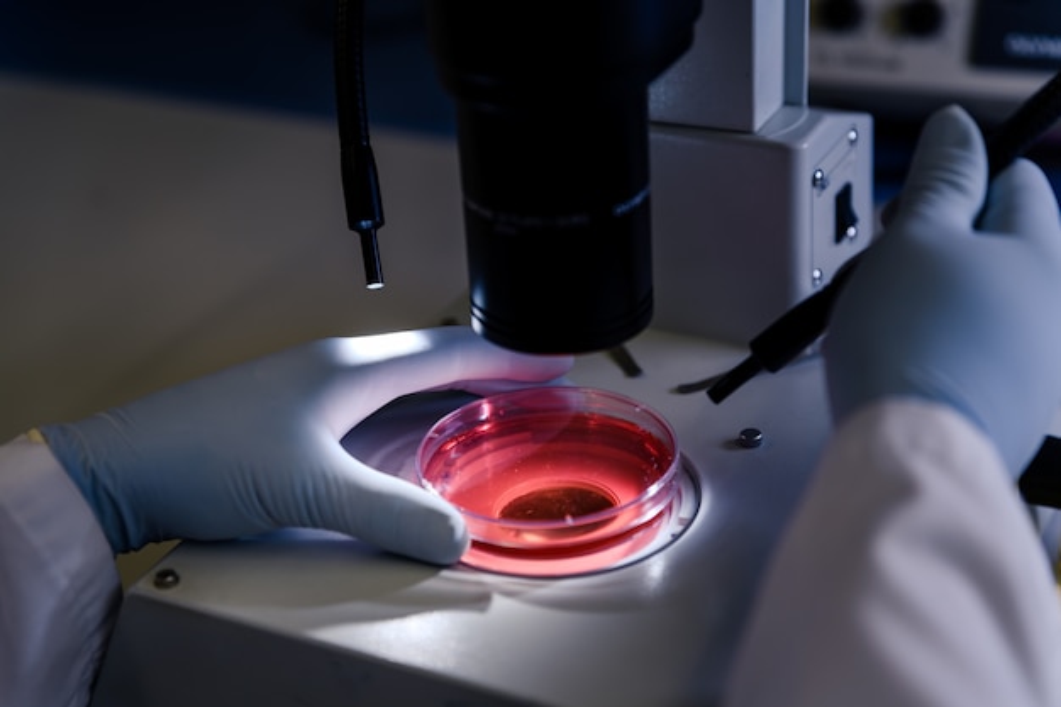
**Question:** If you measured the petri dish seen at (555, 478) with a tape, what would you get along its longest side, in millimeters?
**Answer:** I'd put the petri dish seen at (555, 478) at 91mm.

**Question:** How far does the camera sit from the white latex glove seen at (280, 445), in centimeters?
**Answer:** I'd estimate 68.2cm.

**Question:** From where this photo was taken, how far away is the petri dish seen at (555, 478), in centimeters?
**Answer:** The camera is 70.8cm from the petri dish seen at (555, 478).

